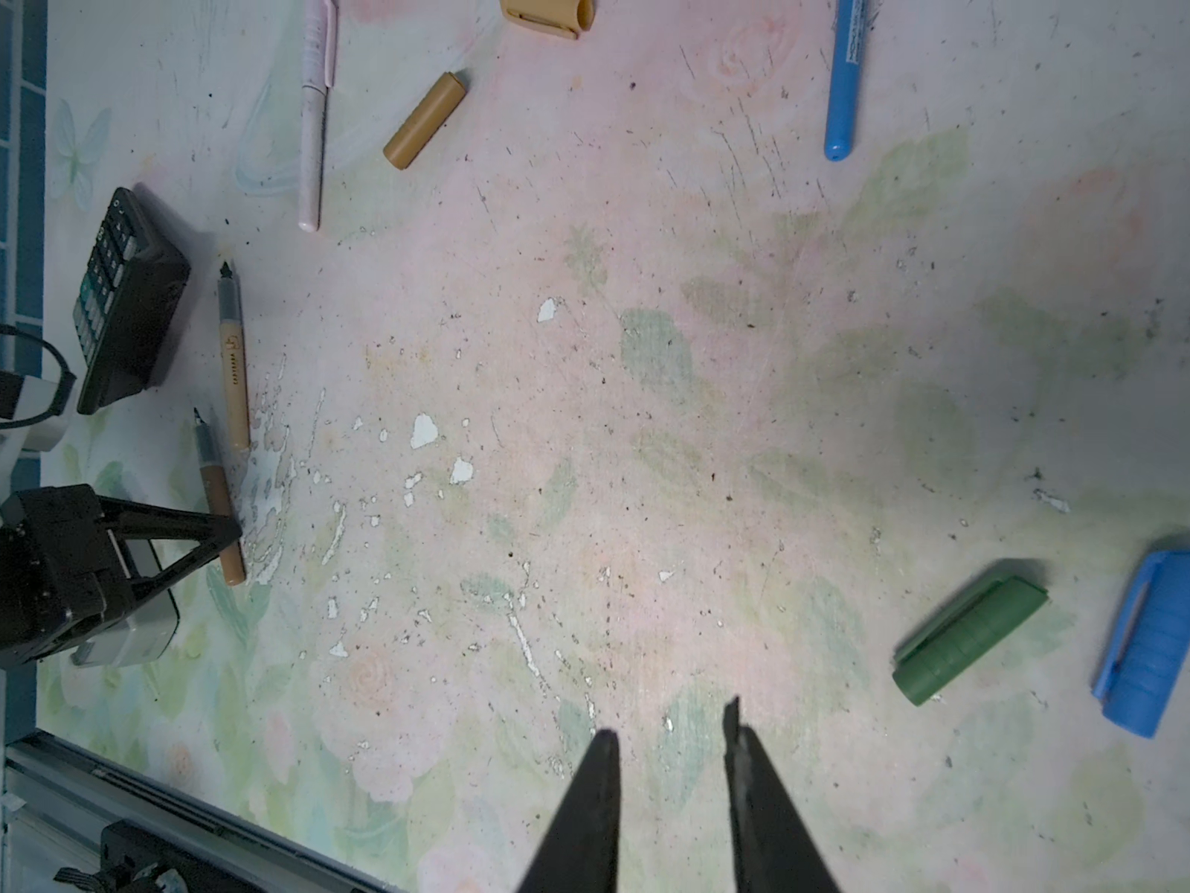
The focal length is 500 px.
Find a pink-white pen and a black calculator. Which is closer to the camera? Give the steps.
Pink-white pen: at (320, 39), depth: about 31.2 cm
Black calculator: at (137, 274), depth: about 35.2 cm
Comparison: 31.2 < 35.2
Closer to the camera: pink-white pen
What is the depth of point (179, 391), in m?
0.38
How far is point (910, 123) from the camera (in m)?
0.19
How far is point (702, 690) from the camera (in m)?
0.22
